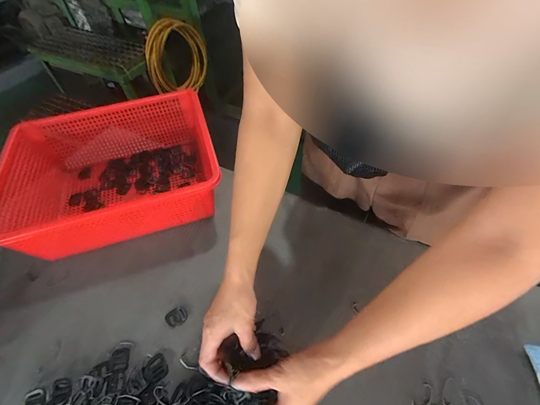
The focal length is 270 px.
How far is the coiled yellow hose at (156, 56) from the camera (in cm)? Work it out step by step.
Endpoints: (168, 17), (168, 92)
Physical size ≈ 36.5 cm
Size in the image = 92 - 17 = 75 px
Depth = focal length * physical size / size in the image = 270 * 36.5 / 75 = 131.4 cm
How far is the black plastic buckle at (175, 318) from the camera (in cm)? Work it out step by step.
Endpoints: (167, 324), (186, 309)
Physical size ≈ 4.0 cm
Size in the image = sqrt((186 - 167)^2 + (324 - 309)^2) = 24 px
Depth = focal length * physical size / size in the image = 270 * 4.0 / 24 = 45.0 cm
